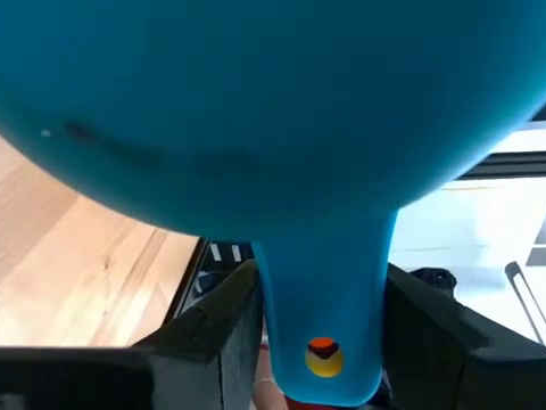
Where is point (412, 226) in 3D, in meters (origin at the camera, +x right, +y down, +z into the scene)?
(0.863, 0.131, 2.256)

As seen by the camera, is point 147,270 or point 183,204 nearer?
point 183,204

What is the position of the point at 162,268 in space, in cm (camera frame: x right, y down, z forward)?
(-12.6, 7.2, 42.1)

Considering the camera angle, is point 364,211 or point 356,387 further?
point 356,387

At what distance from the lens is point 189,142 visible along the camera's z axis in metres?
0.055

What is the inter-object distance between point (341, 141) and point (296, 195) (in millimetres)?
12

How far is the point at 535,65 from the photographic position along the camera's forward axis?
47 millimetres

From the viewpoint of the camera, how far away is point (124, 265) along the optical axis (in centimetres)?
34.7

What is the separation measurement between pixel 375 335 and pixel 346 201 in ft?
0.145

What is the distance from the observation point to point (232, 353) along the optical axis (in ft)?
0.216

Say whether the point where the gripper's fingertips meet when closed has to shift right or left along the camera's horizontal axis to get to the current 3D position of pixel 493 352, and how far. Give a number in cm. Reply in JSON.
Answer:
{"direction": "right", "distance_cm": 2.2}

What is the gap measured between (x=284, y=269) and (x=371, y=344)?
1.19 inches

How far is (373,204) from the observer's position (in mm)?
61

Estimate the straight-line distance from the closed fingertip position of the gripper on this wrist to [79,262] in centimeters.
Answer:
24.1

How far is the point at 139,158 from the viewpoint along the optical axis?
5.7 cm

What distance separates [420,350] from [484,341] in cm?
1.5

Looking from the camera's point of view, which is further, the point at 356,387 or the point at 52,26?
the point at 356,387

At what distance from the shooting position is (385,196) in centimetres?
6.0

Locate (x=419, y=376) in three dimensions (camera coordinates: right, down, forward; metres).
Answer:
(0.029, 0.034, 0.073)

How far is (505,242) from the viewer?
2.228m

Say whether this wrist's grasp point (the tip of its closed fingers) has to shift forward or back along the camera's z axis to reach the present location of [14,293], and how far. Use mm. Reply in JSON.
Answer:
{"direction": "forward", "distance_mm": 119}

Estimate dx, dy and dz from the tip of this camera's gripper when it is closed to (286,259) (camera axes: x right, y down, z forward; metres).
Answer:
(-0.010, -0.009, -0.030)

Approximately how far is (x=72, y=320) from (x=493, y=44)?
31.1 centimetres

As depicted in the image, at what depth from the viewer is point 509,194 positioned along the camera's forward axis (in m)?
2.045

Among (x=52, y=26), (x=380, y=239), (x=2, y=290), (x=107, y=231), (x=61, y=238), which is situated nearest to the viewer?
(x=52, y=26)

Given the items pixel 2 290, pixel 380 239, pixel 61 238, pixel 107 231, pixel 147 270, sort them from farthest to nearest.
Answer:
pixel 147 270 → pixel 107 231 → pixel 61 238 → pixel 2 290 → pixel 380 239

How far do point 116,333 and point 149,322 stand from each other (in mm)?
58
